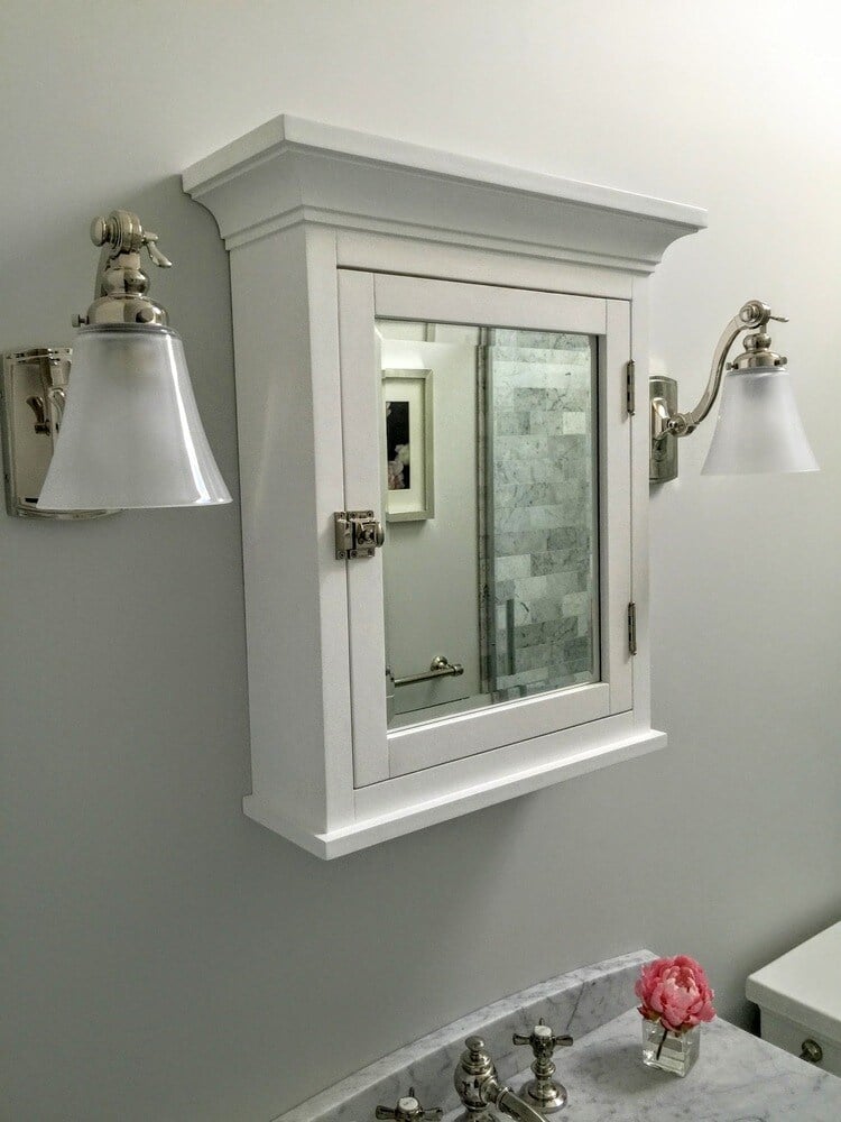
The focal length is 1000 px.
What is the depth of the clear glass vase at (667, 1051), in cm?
122.1
